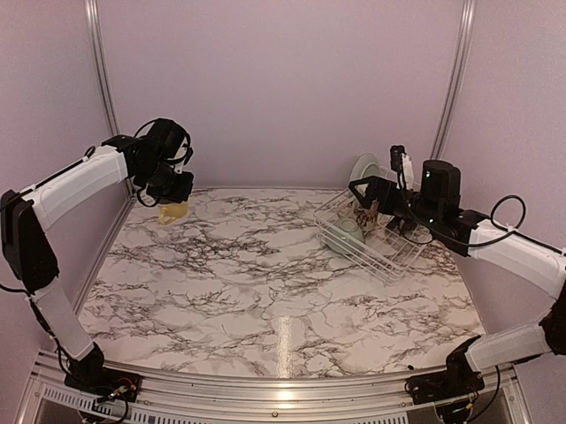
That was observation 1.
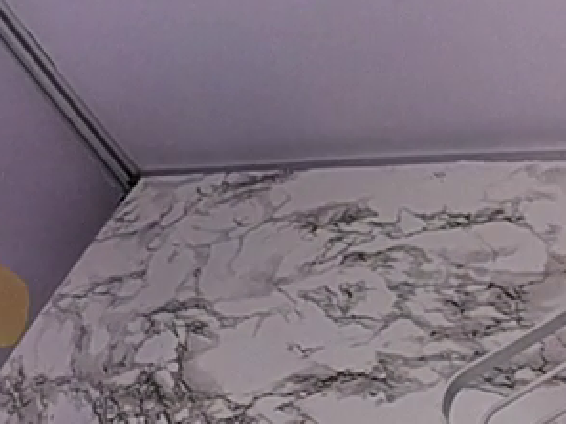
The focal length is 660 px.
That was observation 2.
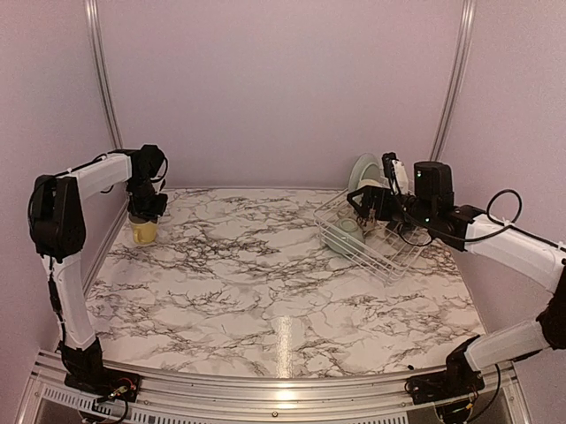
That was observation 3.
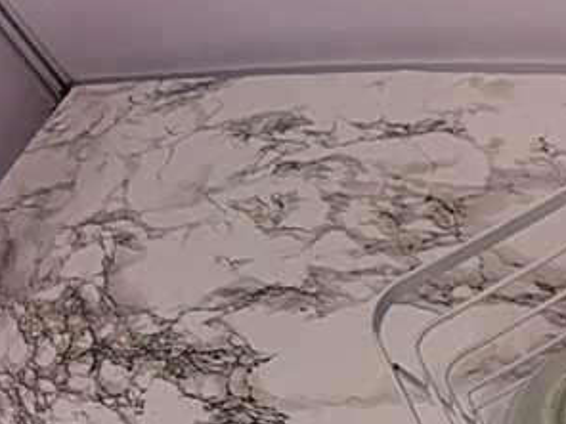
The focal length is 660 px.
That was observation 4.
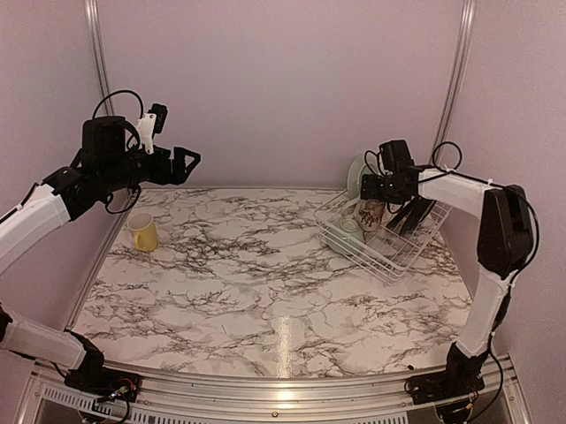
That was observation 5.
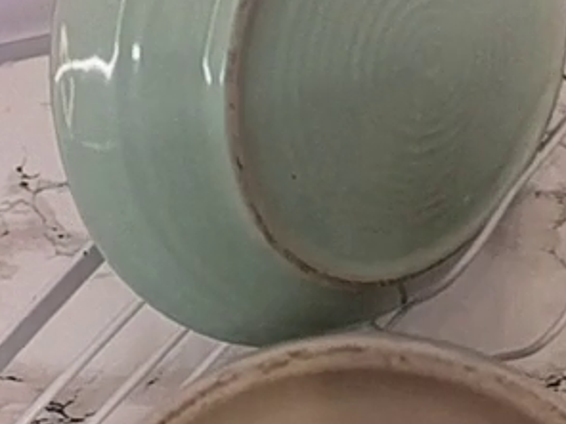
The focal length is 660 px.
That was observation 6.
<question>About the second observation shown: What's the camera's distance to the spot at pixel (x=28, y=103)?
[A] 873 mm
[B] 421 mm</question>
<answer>A</answer>
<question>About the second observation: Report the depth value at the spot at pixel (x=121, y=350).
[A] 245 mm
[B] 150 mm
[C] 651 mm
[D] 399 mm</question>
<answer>C</answer>
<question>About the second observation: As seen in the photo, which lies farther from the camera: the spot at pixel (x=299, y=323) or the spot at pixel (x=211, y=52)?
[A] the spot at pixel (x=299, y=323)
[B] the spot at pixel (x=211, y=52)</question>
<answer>B</answer>
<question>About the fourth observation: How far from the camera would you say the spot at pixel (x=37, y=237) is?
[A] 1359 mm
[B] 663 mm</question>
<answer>B</answer>
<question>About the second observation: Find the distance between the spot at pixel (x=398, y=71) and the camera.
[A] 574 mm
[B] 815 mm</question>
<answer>A</answer>
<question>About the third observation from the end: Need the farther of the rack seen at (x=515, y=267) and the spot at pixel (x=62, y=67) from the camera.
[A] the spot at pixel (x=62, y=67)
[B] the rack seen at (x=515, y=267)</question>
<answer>A</answer>
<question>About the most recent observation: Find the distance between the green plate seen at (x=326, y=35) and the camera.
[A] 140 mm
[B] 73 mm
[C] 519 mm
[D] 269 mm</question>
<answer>A</answer>
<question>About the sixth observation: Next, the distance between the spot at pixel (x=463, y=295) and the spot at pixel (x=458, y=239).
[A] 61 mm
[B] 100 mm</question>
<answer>A</answer>
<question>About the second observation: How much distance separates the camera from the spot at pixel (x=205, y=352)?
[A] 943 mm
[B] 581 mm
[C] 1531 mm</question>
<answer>B</answer>
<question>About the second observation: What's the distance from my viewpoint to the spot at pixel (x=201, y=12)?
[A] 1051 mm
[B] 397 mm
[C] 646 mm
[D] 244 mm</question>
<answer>C</answer>
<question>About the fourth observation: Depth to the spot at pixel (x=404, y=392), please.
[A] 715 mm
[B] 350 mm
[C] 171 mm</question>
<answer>B</answer>
